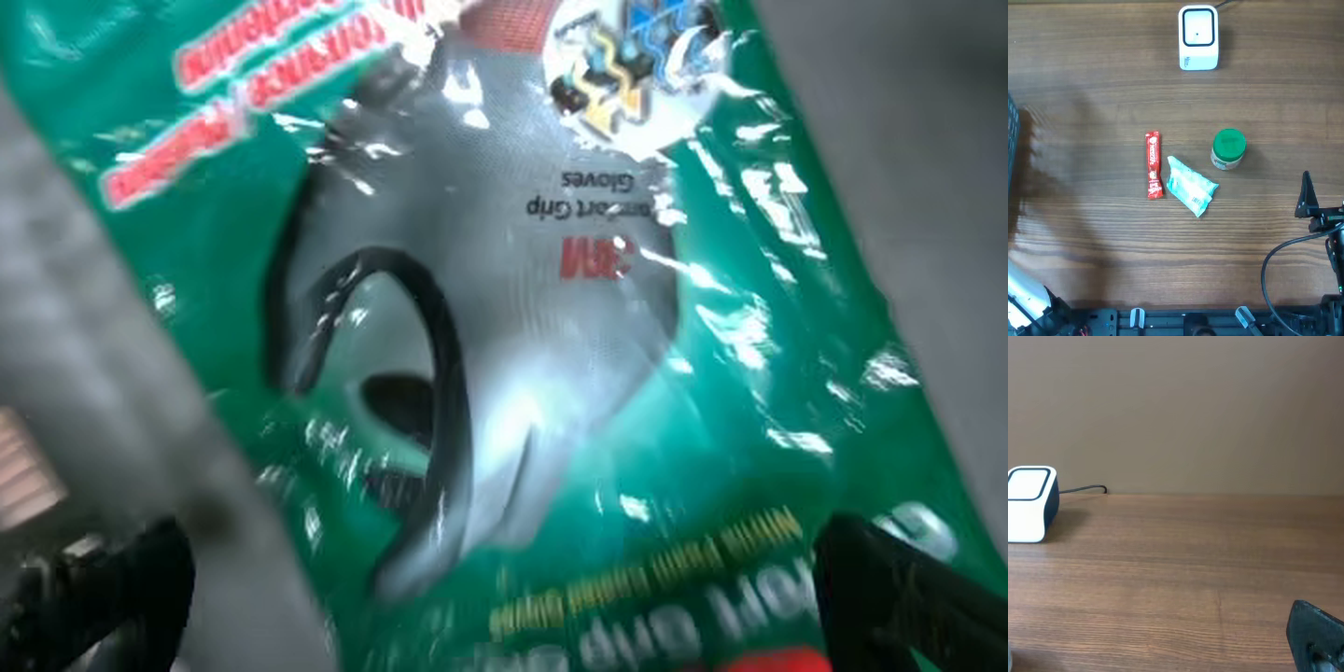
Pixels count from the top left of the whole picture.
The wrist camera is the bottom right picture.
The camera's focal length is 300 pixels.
sideways alignment to the small white scanner at 1022,504 (mm; positive means left) = +187
the small white scanner at 1022,504 axial distance ahead of gripper (mm) = 349
